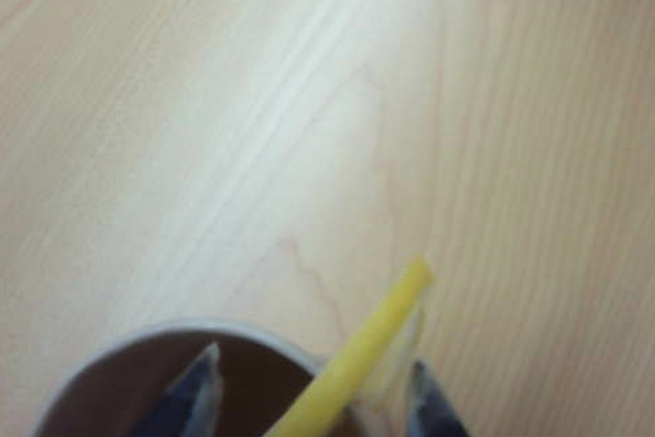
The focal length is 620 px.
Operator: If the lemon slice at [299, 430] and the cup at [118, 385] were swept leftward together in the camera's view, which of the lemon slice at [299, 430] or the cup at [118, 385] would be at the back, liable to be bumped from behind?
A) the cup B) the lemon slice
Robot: B)
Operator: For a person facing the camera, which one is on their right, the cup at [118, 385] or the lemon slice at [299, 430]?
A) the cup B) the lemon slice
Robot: A)
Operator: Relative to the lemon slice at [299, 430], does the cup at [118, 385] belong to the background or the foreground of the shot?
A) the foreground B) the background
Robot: B)
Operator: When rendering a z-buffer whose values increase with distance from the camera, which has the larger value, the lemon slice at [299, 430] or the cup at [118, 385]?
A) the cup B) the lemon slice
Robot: A)
